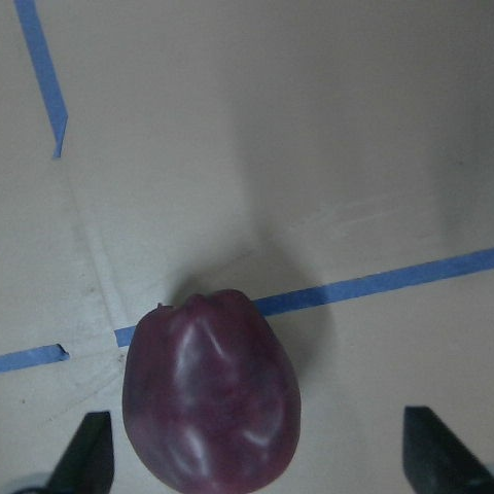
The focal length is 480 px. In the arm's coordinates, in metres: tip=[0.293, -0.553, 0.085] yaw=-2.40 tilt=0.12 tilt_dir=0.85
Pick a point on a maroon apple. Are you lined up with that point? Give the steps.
Maroon apple: pixel (211, 390)
Where the gripper would land: (259, 371)
Offset right in the image ≈ -0.020 m
Offset up in the image ≈ -0.006 m
Image right, in the arm's axes = (cos(yaw), sin(yaw)) = (cos(-2.40), sin(-2.40)) = (-0.737, -0.675)
Image up, in the arm's axes = (-sin(yaw), cos(yaw)) = (0.675, -0.737)
Move = offset right × image right + offset up × image up = -0.020 × (-0.737, -0.675) + (-0.006) × (0.675, -0.737) = (0.011, 0.018) m
Goal = tip + move = (0.293, -0.553) + (0.011, 0.018) = (0.304, -0.535) m
Distance to move = √(0.011² + 0.018²) = 0.021 m
Lined up (within 0.02 m)? 0.021 ≥ 0.02, so no
